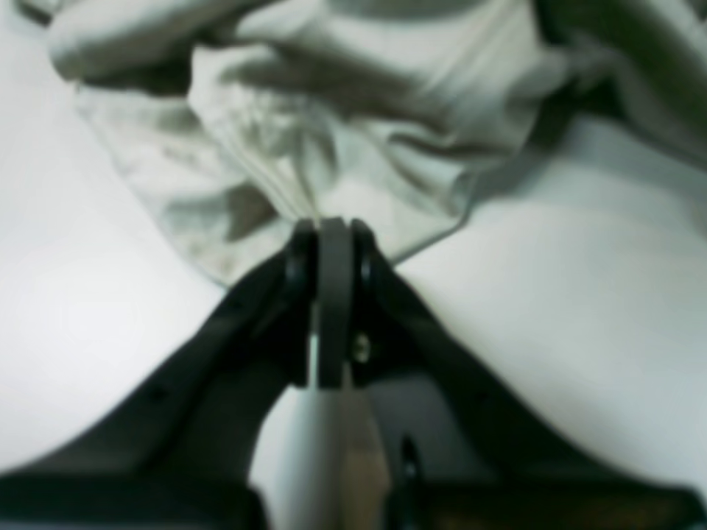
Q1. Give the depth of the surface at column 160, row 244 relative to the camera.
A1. 12.9 cm.

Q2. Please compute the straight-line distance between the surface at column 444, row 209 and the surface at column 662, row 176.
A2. 8.5 cm.

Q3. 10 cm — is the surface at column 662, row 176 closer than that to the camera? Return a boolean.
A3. False

